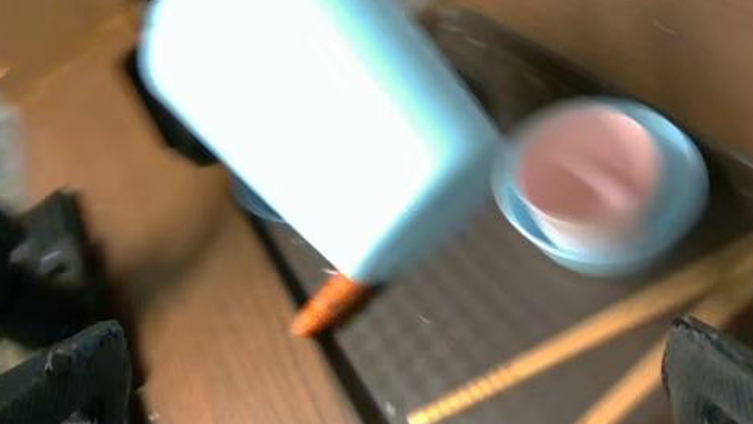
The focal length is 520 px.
the light-blue bowl near (681,195) width (real) (centimetres): 10.5
the light-blue bowl near (681,195) distance from lens (centimetres): 30.5
